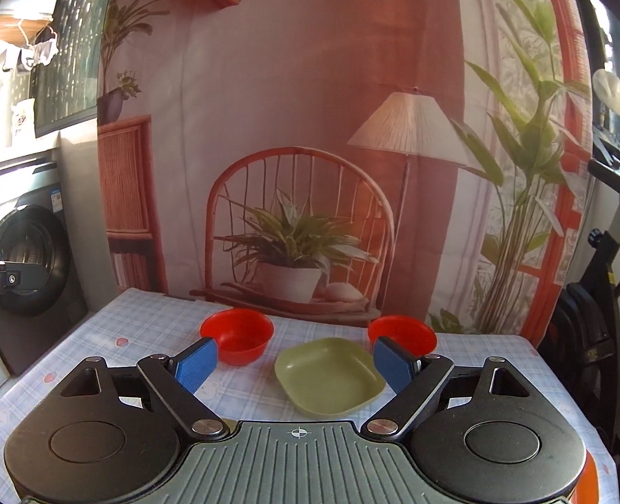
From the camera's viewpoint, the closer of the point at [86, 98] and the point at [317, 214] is the point at [317, 214].
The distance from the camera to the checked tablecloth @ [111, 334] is 477 mm.
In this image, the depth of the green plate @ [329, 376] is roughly 438 mm.
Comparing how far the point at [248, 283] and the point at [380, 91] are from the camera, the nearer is the point at [380, 91].
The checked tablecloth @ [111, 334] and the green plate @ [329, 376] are 428 mm apart.
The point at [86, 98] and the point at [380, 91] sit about 1631 mm from each other.
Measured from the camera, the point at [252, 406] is 376 mm away.
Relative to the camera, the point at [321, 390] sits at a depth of 411 mm.
